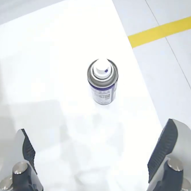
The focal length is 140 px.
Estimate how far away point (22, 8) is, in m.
1.104
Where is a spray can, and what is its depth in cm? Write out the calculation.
Position in the image: (102, 81)
Edges: (88, 81), (117, 81)
Apparent size = 117 − 88 = 29 px
Physical size ≈ 4.0 cm
Depth = focal length × physical size / apparent size = 140 × 4.0 / 29 = 19.3 cm
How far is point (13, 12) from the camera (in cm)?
110.4
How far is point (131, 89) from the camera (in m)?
0.273
